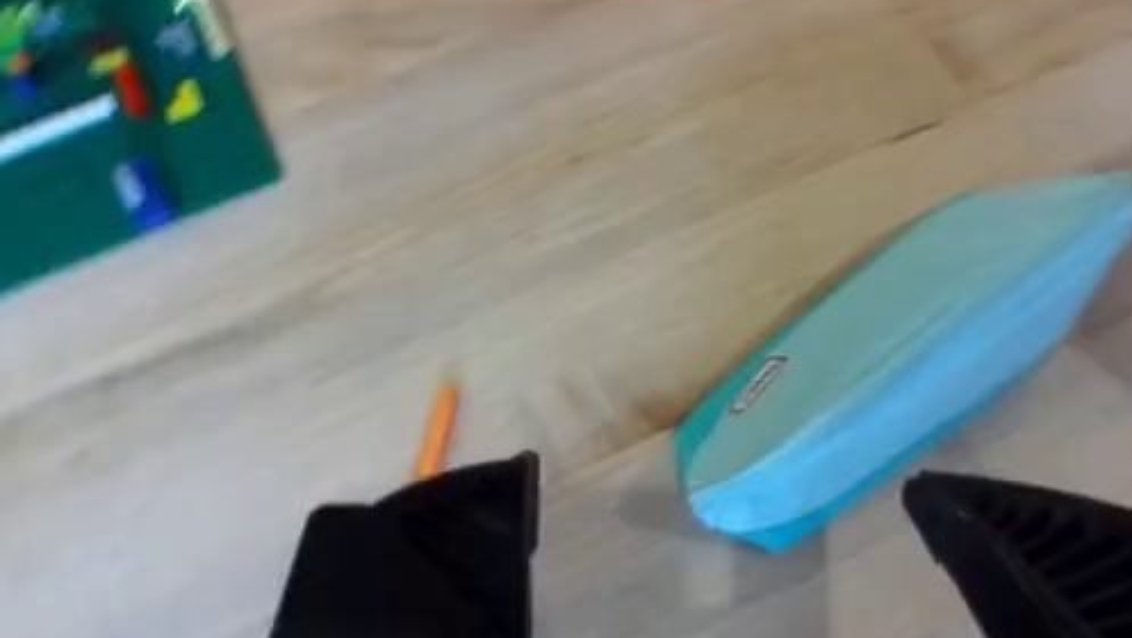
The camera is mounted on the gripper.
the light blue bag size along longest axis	22.9 cm.
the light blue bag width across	8.1 cm.
